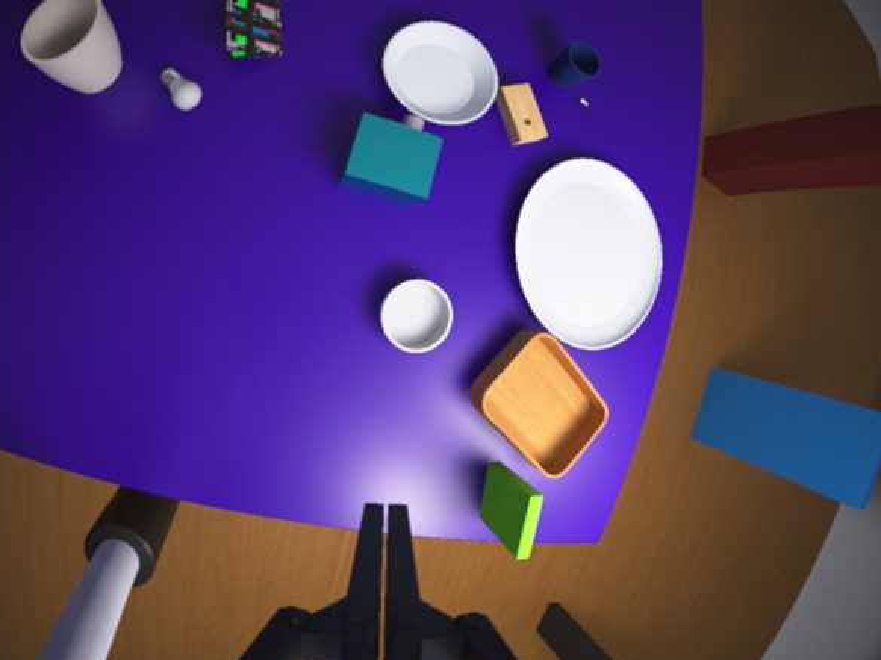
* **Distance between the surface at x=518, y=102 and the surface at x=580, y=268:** 21 cm
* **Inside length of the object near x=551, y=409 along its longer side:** 16 cm
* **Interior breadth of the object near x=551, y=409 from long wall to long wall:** 11 cm
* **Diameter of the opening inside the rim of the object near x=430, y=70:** 12 cm
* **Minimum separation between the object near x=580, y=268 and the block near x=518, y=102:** 4 cm
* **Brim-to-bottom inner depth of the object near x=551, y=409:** 3 cm
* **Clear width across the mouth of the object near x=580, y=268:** 23 cm
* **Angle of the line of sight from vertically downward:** 21 deg
